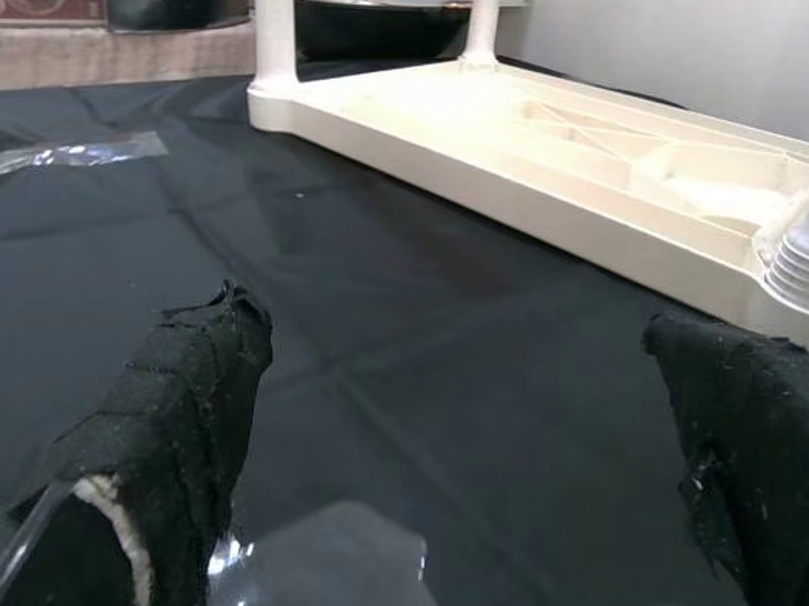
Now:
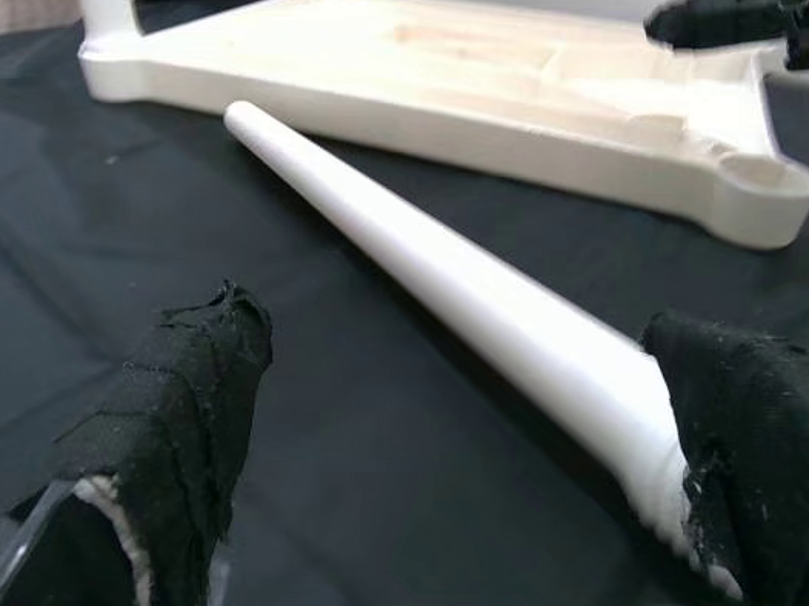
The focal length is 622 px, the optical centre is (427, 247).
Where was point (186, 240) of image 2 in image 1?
[373, 272]
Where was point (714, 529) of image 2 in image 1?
on the gripper
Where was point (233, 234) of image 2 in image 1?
[411, 272]
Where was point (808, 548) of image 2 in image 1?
on the gripper
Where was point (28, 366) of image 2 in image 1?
hidden
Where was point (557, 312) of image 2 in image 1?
hidden
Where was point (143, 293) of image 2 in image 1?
[342, 311]
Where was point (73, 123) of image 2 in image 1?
[267, 160]
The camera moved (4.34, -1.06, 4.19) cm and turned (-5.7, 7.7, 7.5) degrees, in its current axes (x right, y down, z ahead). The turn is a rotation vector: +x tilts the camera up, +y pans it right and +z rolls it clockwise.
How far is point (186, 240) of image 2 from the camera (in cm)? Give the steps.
Match in image 1: (373, 272)
Lens distortion: small
With the camera's turn undone = (373, 272) rotated by (5.7, -7.7, -7.5) degrees = (287, 223)
Disparity in x = 287 - 186 = 101 px
Pixels from centre = 287 - 427 = -140 px
Depth = (focal length * move right - pixels from centre * move ahead) / disparity = (622 * 4.34 - (-140) * 4.19) / 101 = (2699.48 - (-586.6)) / 101 = 3286.08 / 101 = 32.5 cm
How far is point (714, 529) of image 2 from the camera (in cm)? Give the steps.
Match in image 1: it moves with the camera, so can't triangulate
Estimated depth ~ 7.9 cm
